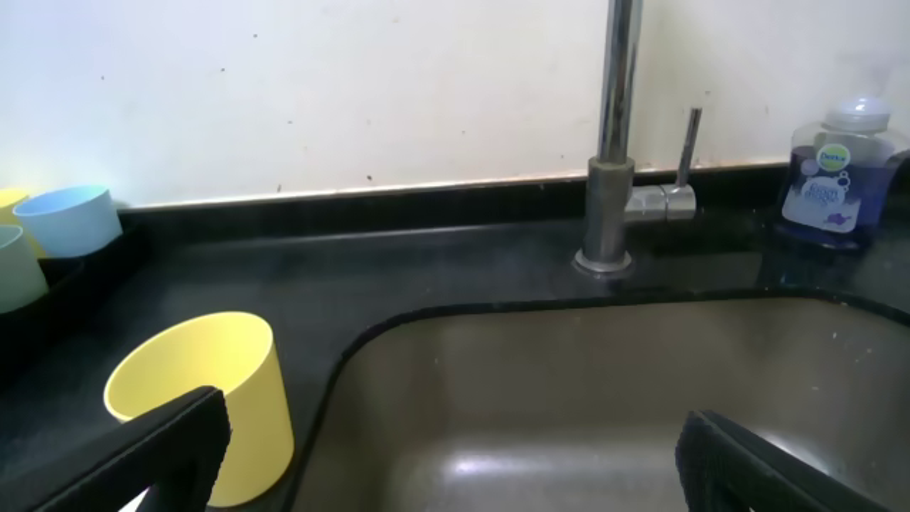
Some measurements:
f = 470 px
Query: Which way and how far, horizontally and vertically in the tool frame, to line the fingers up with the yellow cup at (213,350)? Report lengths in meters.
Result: 0.14 to the left, 0.09 down
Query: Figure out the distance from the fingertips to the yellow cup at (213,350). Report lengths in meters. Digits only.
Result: 0.21
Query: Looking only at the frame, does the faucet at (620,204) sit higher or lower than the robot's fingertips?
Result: higher
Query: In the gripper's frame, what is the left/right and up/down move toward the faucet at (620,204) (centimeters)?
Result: 13 to the right, 7 down
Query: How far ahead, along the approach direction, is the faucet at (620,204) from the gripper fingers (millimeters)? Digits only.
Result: 294
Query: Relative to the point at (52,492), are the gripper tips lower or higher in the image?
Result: higher
